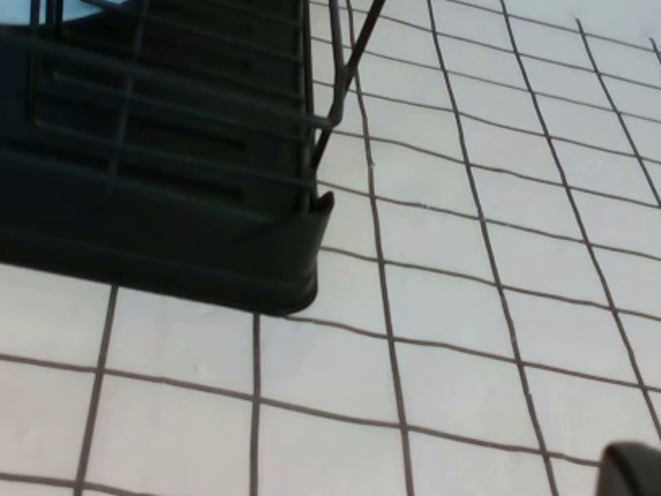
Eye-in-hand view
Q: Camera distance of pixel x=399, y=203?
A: 0.334 m
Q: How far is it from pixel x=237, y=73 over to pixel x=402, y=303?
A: 0.107 m
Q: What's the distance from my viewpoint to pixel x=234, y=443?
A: 0.243 m
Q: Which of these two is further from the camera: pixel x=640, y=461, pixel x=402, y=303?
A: pixel x=402, y=303
